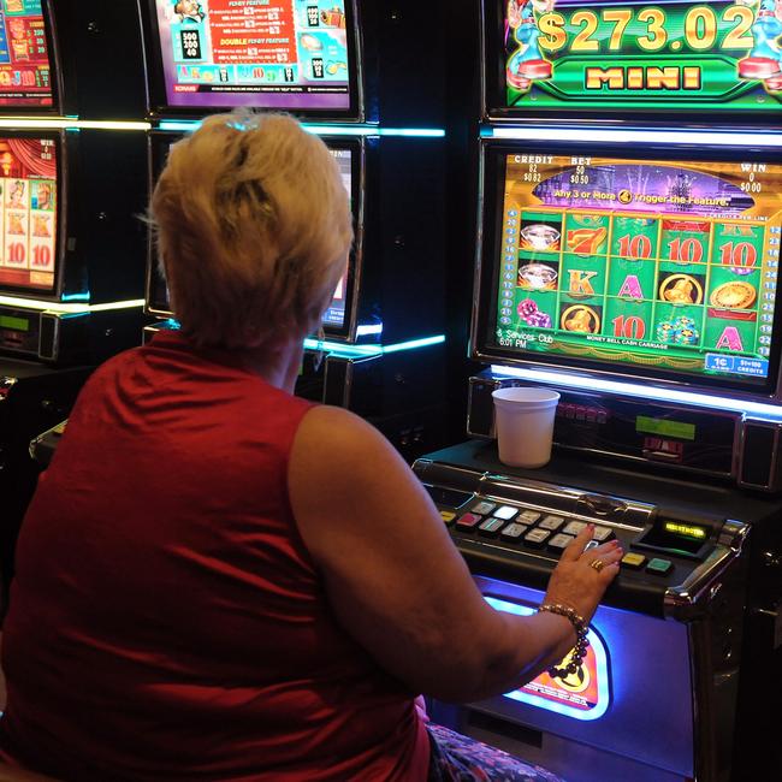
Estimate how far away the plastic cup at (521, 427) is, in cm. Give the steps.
Edge pixels: (525, 387), (525, 468)
True span ≈ 16.4 cm
Apparent span = 468 − 387 = 81 px
Focal length ≈ 1120 px
Depth = focal length × true span ÷ apparent span = 1120 × 16.4 ÷ 81 = 226.8 cm
